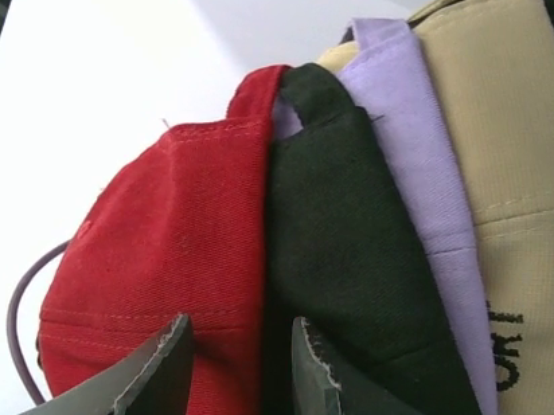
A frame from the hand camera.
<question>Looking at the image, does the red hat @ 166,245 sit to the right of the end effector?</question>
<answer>No</answer>
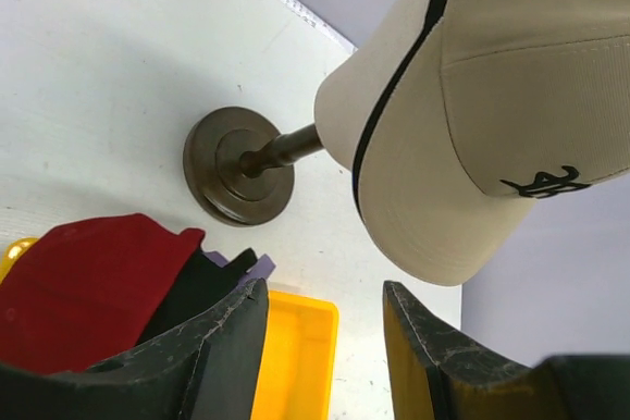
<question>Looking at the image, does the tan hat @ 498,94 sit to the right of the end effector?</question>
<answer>Yes</answer>
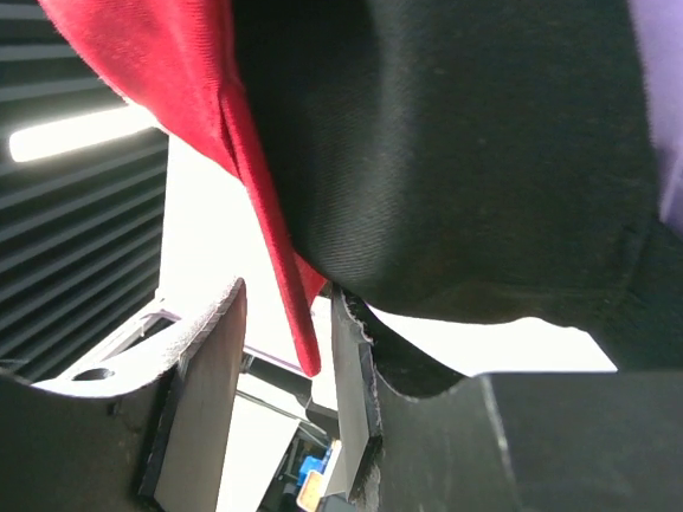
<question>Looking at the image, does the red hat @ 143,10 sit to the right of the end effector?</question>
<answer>No</answer>
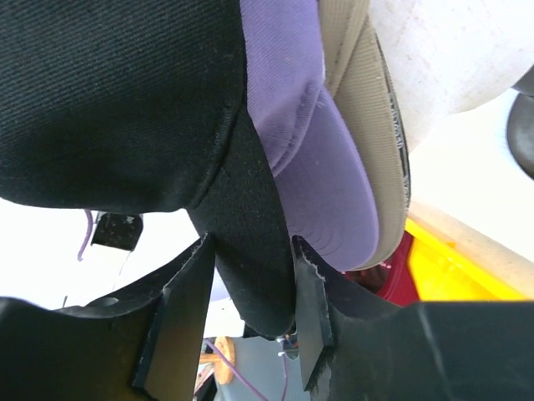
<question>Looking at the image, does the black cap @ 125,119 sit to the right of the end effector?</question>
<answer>No</answer>
